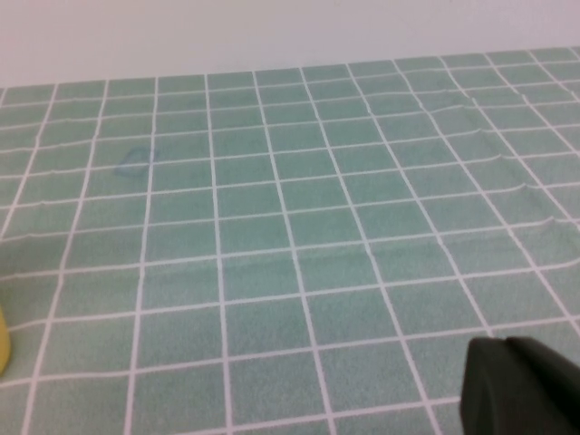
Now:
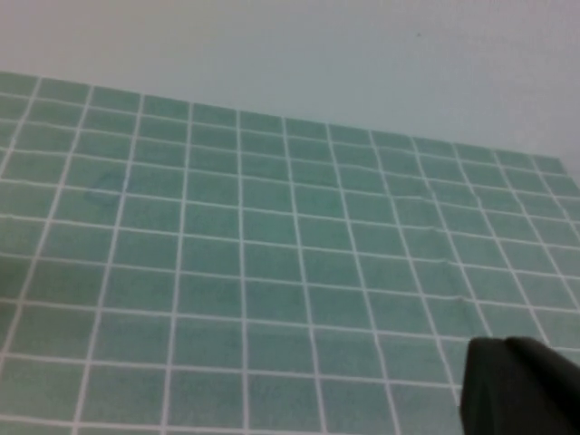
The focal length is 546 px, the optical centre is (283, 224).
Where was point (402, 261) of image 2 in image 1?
[453, 166]
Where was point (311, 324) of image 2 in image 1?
[365, 240]
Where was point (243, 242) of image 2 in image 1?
[279, 182]
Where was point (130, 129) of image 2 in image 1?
[149, 108]
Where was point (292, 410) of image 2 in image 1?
[360, 320]
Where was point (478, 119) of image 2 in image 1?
[506, 19]
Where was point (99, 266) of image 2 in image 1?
[137, 228]
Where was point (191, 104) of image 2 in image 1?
[206, 75]
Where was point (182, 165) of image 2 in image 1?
[205, 128]
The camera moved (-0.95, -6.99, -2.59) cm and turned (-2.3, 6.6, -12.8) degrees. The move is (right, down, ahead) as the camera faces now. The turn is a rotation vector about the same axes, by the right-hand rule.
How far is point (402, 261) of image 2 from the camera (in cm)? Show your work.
Same point in image 1: (453, 166)
Lens distortion: small
Corrected for the turn = (453, 166) rotated by (2.3, -6.6, 12.8) degrees = (398, 177)
Parallax in y = 177 - 261 = -84 px
Pixels from centre = 177 - 224 = -47 px
Depth = (focal length · move down - pixels from centre · move ahead) / parallax = (546 · (-6.99) - (-47) · (-2.59)) / (-84) = (-3816.54 - 121.73) / (-84) = -3938.27 / (-84) = 46.9 cm
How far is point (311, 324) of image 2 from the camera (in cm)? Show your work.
Same point in image 1: (365, 240)
Lens distortion: small
Corrected for the turn = (365, 240) rotated by (2.3, -6.6, 12.8) degrees = (299, 229)
Parallax in y = 229 - 324 = -95 px
Pixels from centre = 229 - 224 = 5 px
Depth = (focal length · move down - pixels from centre · move ahead) / parallax = (546 · (-6.99) - 5 · (-2.59)) / (-95) = (-3816.54 - (-12.95)) / (-95) = -3803.59 / (-95) = 40.0 cm
